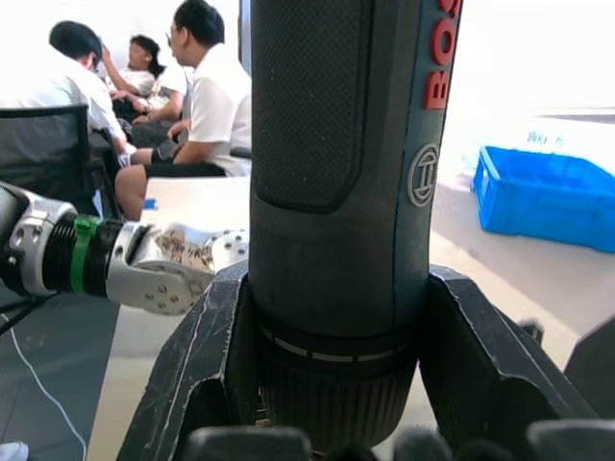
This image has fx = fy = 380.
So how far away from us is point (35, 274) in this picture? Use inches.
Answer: 10.0 in
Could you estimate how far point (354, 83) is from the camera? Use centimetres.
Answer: 5.7 cm
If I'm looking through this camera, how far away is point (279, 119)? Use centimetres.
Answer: 6.3 cm
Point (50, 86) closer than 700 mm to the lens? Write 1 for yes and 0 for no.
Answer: 0
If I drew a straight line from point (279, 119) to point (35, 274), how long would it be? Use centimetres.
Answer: 26.9 cm
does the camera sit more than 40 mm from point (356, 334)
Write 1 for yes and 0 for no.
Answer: 1
